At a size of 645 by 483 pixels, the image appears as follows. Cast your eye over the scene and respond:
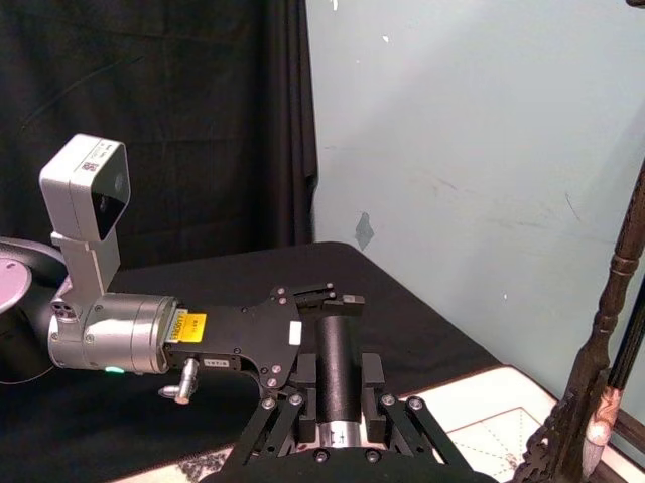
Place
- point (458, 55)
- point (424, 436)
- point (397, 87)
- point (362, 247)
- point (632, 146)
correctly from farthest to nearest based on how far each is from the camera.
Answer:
point (362, 247)
point (397, 87)
point (458, 55)
point (632, 146)
point (424, 436)

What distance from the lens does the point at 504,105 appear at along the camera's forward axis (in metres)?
0.43

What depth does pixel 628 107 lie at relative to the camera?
0.32 m

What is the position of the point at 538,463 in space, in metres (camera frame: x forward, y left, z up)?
(0.285, -0.158, -0.161)

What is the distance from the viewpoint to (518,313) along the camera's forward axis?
0.44 m

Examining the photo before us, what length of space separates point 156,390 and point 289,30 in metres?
0.71

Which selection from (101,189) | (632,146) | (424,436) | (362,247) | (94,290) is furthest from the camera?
(362,247)

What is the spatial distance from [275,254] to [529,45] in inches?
19.87

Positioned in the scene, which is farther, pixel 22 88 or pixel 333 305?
pixel 22 88

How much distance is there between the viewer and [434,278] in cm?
57.0

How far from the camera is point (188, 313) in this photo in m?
0.30

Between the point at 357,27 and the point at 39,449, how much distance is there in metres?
0.70

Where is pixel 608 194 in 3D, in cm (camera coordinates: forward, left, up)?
(34.4, -25.2, 4.1)

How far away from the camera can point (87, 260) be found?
8.81 inches

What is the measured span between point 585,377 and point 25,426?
47.0 cm

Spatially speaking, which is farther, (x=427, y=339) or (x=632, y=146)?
(x=427, y=339)

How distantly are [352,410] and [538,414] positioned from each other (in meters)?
0.34

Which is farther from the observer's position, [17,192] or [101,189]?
[17,192]

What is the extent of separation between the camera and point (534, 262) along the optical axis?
1.370ft

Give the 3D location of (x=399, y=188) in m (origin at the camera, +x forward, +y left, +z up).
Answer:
(0.620, -0.124, 0.082)

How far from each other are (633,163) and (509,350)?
239mm

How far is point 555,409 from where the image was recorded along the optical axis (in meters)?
0.27

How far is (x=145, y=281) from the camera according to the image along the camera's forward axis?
641 mm
